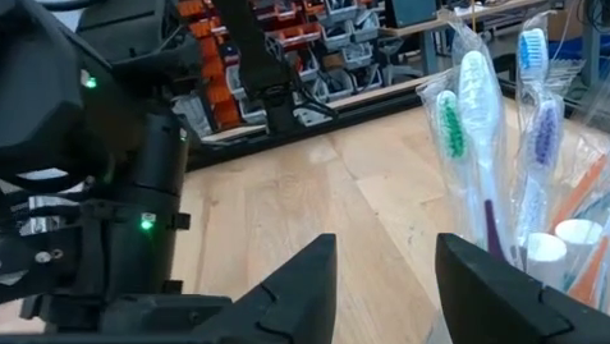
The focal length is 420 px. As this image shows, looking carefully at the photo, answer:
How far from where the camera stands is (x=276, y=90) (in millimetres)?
693

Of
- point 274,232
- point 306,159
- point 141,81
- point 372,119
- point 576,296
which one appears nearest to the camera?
point 576,296

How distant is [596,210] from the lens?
0.540ft

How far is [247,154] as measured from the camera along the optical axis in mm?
712

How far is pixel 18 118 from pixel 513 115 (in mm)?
585

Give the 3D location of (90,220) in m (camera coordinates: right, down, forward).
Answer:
(-0.111, 0.025, 0.224)

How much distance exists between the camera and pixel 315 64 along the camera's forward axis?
2.271m

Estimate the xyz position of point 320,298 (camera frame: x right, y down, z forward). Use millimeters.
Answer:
(3, 23, 76)

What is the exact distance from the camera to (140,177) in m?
0.241

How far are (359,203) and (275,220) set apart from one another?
0.100 meters

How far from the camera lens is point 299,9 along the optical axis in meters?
2.185

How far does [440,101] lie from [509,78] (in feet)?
2.102

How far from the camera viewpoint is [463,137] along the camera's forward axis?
0.501 ft

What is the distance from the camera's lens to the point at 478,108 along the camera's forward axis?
14.7 centimetres

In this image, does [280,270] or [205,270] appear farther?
[205,270]

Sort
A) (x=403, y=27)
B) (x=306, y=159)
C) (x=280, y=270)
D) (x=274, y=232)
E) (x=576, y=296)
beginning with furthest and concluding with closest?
(x=403, y=27), (x=306, y=159), (x=274, y=232), (x=576, y=296), (x=280, y=270)

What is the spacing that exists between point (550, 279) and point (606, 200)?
41 millimetres

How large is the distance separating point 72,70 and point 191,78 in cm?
9.6

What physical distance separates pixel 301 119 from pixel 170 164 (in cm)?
48.5

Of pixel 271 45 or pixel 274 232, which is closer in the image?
pixel 274 232

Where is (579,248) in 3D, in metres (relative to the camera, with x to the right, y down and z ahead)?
(0.114, 0.032, 0.160)

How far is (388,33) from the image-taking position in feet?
7.220
